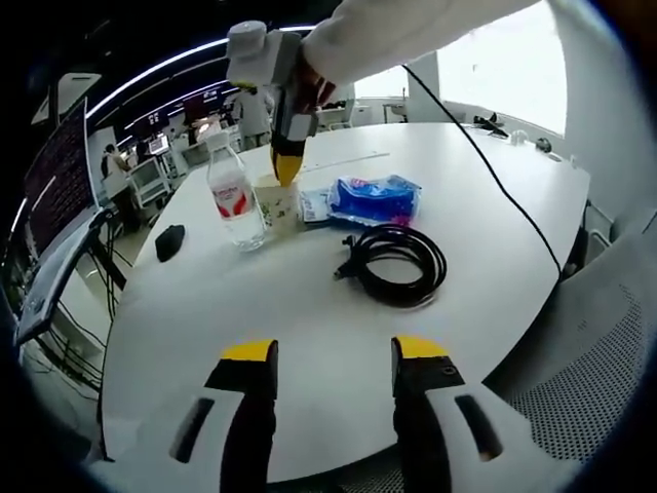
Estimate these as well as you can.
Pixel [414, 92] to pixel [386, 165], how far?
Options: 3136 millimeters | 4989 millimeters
3136 millimeters
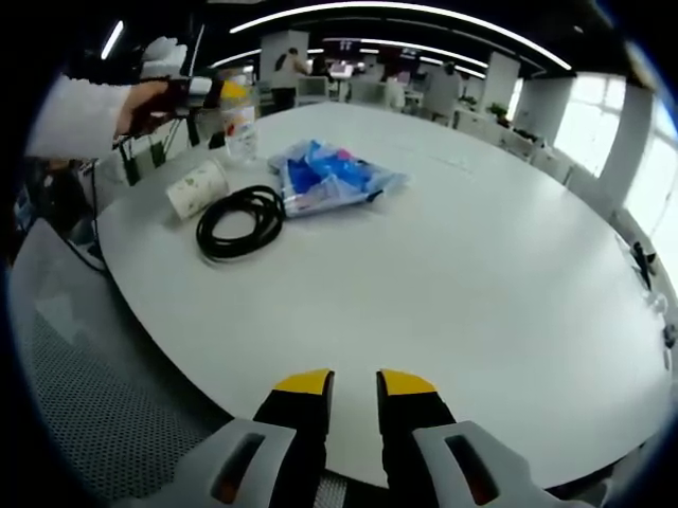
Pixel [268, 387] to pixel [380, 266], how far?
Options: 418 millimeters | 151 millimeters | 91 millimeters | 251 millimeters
151 millimeters
